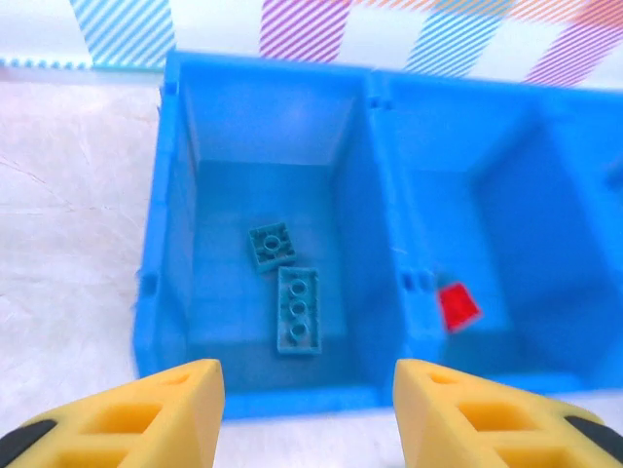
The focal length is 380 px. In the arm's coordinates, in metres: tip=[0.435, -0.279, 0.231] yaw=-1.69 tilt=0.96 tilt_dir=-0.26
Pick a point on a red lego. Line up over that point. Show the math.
Red lego: pixel (459, 307)
Where the gripper would land: (257, 416)
Error right in the image: about 0.165 m
Error up in the image: about 0.084 m
Image right, in the arm's axes = (cos(yaw), sin(yaw)) = (cos(-1.69), sin(-1.69)) = (-0.119, -0.993)
Image up, in the arm's axes = (-sin(yaw), cos(yaw)) = (0.993, -0.119)
Move = error right * image right + error up * image up = 0.165 * (-0.119, -0.993) + 0.084 * (0.993, -0.119) = (0.064, -0.174) m
Target = tip + move = (0.435, -0.279) + (0.064, -0.174) = (0.499, -0.453) m
Length of the move = sqrt(0.064^2 + (-0.174)^2) = 0.185 m
Lined up already (within 0.02 m)? 0.185 >= 0.02, so no
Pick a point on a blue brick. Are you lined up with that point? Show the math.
Blue brick: pixel (297, 314)
Where the gripper would land: (257, 416)
Error right in the image: about 0.030 m
Error up in the image: about 0.073 m
Image right, in the arm's axes = (cos(yaw), sin(yaw)) = (cos(-1.69), sin(-1.69)) = (-0.119, -0.993)
Image up, in the arm's axes = (-sin(yaw), cos(yaw)) = (0.993, -0.119)
Move = error right * image right + error up * image up = 0.030 * (-0.119, -0.993) + 0.073 * (0.993, -0.119) = (0.069, -0.038) m
Target = tip + move = (0.435, -0.279) + (0.069, -0.038) = (0.504, -0.317) m
Length of the move = sqrt(0.069^2 + (-0.038)^2) = 0.079 m
Lined up (within 0.02 m)? 0.079 >= 0.02, so no
